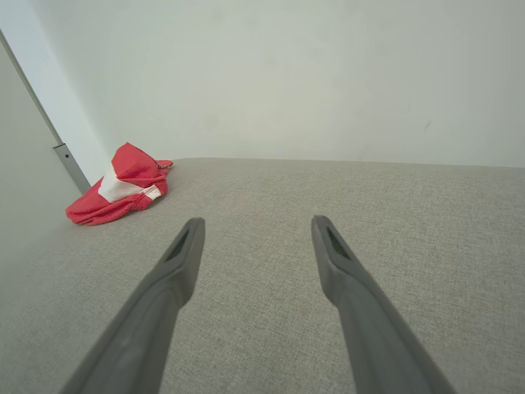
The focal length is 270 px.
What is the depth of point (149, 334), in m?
0.06
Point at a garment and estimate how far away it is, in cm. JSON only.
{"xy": [130, 185], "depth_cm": 38.3}
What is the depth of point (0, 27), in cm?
81.2
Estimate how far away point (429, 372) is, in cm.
5.3
